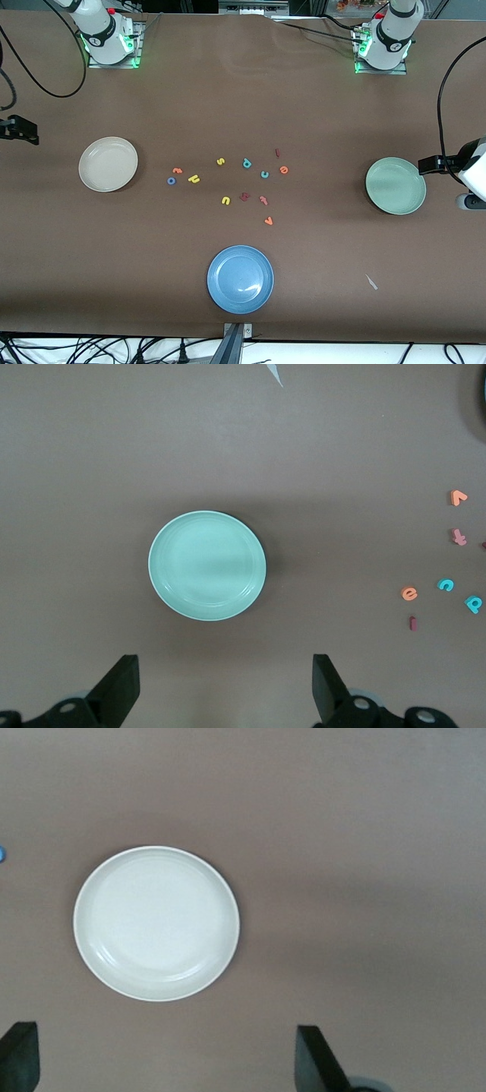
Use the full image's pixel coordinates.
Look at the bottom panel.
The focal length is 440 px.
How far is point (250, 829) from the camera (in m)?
0.521
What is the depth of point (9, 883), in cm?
54.2
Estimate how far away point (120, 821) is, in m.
0.522
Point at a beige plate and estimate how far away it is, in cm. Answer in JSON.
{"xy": [158, 923], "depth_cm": 54.5}
